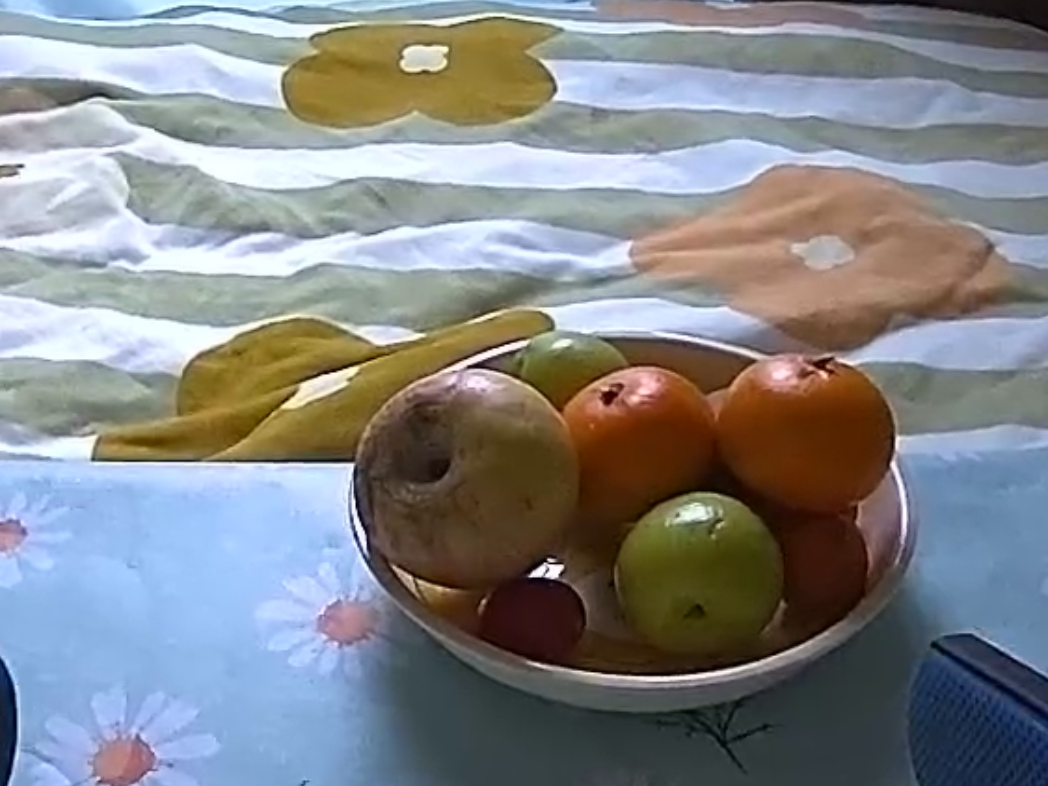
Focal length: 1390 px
A hand sweeping in sideways from the right side of the frame would come level with which one first, the green apple at <693, 563> or the large brownish apple at <466, 462>?

the green apple

Suppose the camera faces due south. Is the green apple at <693, 563> on the east or west side of the large brownish apple at <466, 462>?

west

